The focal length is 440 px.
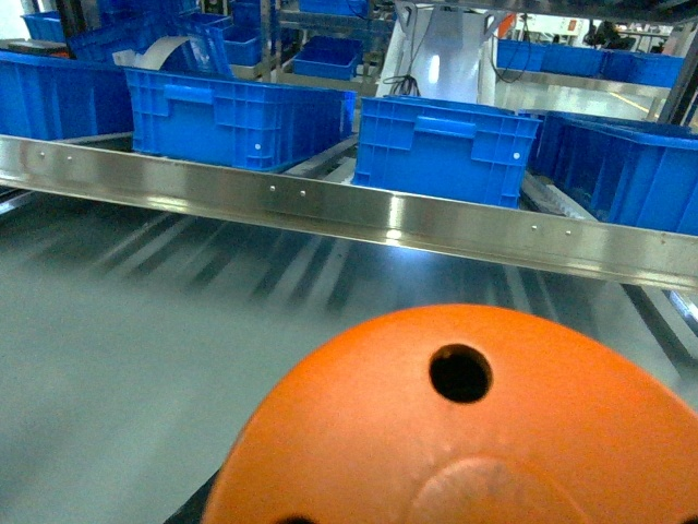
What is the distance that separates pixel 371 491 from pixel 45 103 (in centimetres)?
104.9

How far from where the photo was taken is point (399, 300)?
114.6 cm

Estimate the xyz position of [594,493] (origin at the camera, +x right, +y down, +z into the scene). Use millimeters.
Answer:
(34, 31, 61)

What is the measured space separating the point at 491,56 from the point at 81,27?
1536 mm

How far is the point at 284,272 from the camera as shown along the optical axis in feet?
4.008

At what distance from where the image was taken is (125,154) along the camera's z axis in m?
0.818

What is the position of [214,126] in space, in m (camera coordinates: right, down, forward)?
(-0.276, -0.288, 0.863)

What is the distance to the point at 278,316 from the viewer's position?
1.050 metres

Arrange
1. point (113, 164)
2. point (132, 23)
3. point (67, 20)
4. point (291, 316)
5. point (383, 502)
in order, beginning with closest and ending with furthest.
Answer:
point (383, 502) → point (113, 164) → point (291, 316) → point (132, 23) → point (67, 20)

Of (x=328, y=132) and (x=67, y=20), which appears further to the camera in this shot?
(x=67, y=20)

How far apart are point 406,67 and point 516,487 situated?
1930 millimetres

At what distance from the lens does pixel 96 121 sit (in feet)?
3.192

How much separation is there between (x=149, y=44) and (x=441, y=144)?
1002mm

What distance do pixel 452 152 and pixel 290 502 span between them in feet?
2.570

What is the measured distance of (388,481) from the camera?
63 mm

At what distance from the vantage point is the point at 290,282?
3.887ft

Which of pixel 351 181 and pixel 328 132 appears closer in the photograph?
pixel 351 181

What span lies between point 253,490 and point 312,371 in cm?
2.1

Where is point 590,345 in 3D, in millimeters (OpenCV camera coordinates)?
(44, 14, 80)

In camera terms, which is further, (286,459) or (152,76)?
(152,76)

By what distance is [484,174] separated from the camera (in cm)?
78.9

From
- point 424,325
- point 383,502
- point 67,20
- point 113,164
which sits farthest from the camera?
point 67,20

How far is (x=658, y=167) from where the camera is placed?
72.2 centimetres
